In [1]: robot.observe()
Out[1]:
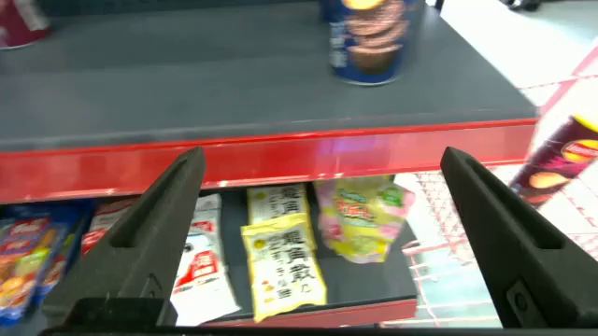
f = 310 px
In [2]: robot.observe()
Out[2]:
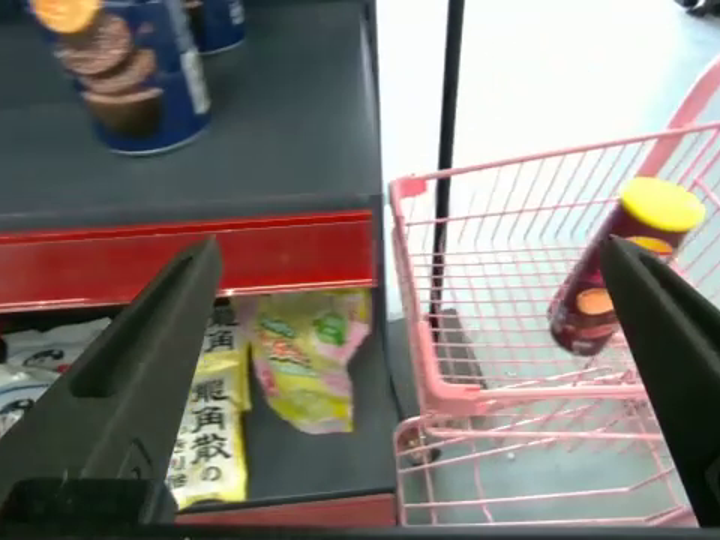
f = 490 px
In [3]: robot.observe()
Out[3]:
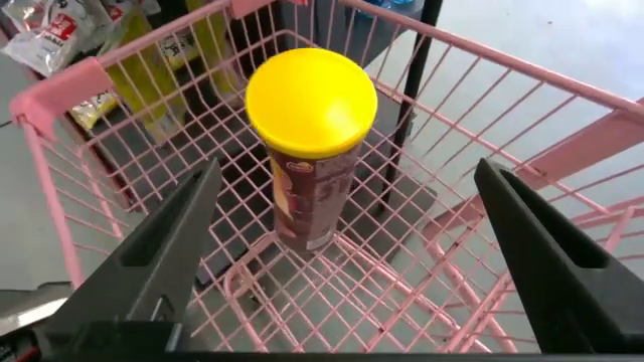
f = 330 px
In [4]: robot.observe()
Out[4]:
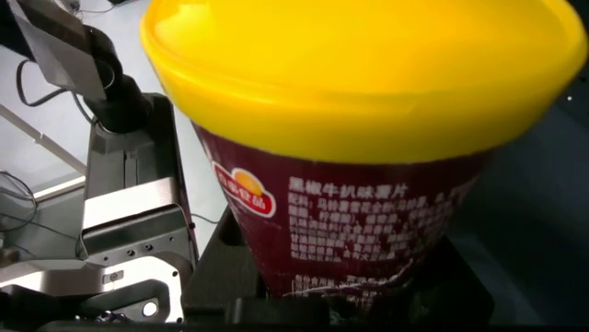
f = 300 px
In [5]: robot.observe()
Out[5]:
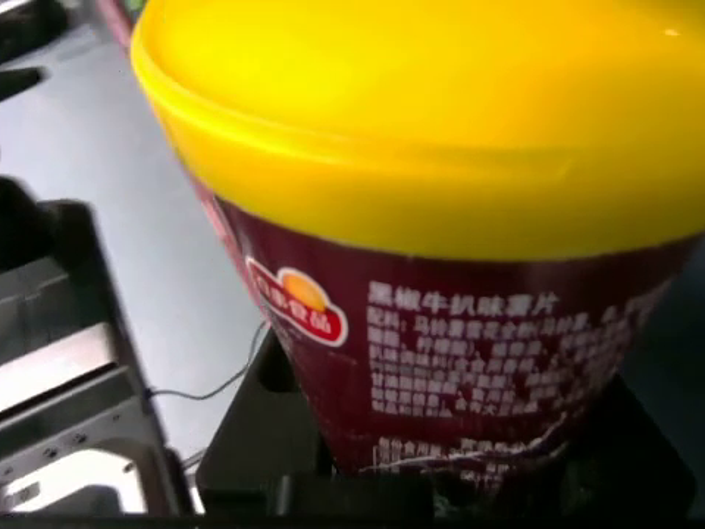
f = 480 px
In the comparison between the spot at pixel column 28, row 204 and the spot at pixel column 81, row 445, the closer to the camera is the spot at pixel column 81, row 445.
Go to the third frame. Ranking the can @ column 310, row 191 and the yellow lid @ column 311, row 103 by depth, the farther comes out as the can.
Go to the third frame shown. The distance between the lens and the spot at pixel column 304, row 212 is 255 mm.
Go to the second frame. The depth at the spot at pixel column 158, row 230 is 230 mm.
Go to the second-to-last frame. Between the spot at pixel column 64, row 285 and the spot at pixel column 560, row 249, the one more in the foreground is the spot at pixel column 560, row 249.
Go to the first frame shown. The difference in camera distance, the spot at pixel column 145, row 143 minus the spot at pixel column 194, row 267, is -290 mm.
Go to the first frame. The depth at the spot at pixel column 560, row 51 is 2257 mm.
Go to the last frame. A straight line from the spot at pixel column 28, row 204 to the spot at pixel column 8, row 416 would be 210 mm long.
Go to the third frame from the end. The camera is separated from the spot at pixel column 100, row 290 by 73 mm.
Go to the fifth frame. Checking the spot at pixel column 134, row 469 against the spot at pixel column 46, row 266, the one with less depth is the spot at pixel column 134, row 469.
